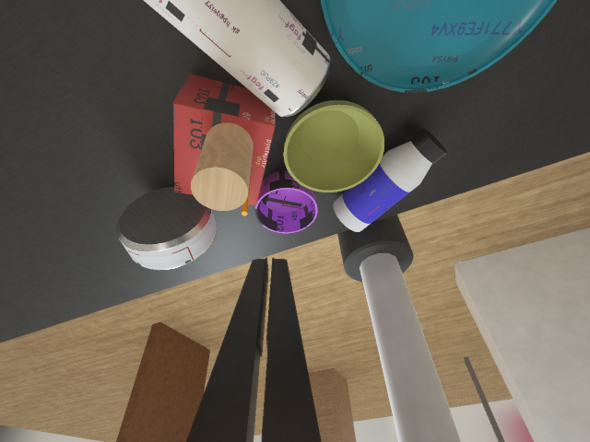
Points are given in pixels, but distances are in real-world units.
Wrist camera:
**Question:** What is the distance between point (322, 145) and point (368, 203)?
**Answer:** 2.7 inches

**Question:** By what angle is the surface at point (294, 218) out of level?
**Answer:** 84 degrees

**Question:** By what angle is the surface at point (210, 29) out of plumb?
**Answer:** 75 degrees

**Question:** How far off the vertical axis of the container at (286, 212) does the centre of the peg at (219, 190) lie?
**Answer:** 3.9 inches

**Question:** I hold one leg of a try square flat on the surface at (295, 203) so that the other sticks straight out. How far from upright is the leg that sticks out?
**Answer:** 0 degrees

